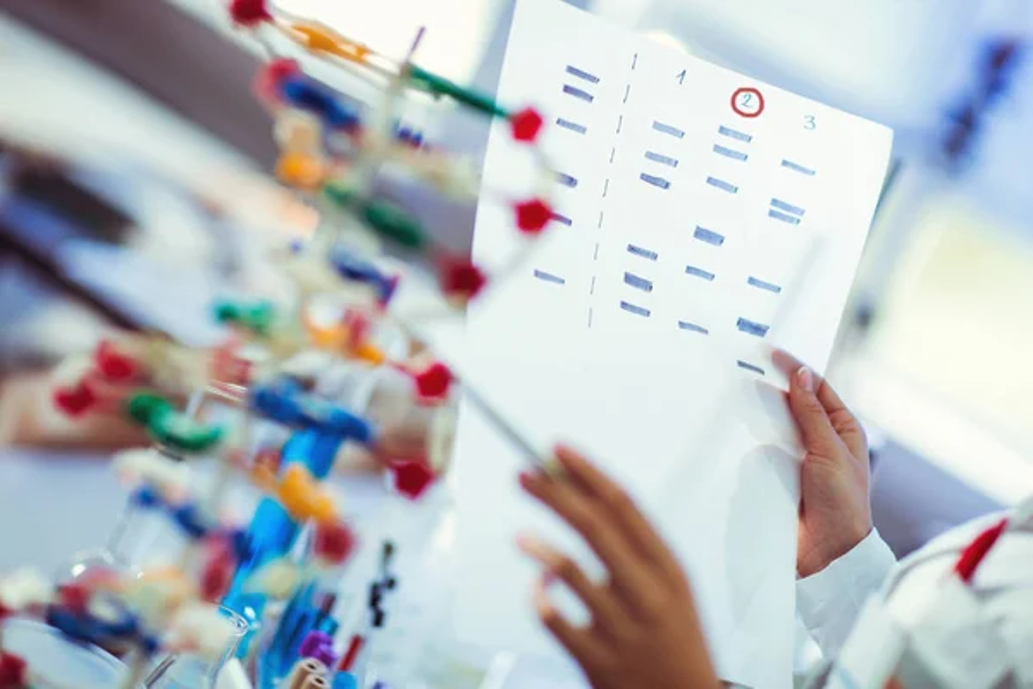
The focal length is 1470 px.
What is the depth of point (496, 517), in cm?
86.6
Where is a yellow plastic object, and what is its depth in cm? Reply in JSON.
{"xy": [329, 42], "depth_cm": 76.0}
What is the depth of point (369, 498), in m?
1.08
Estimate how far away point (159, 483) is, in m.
0.79
